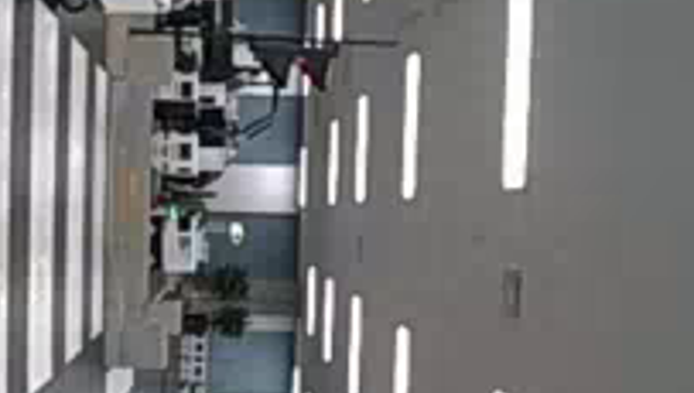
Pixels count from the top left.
The point at (398,107) — depth?
a. 12.52 metres
b. 7.36 metres
Answer: b.
How far from the camera would you say the point at (538,59) is?
a. 4.20 metres
b. 5.89 metres
Answer: a.
At what distance from the camera does the point at (182,124) appear?
a. 13.51 metres
b. 9.25 metres
Answer: b.
Judge whether the point at (606,210) lies more than 2 metres away from the camera.
a. No
b. Yes
Answer: b.
Find the real distance, not the image one, between the point at (538,59) and the point at (398,107).
a. 1.92 metres
b. 5.38 metres
c. 3.21 metres
d. 1.14 metres
Answer: c.
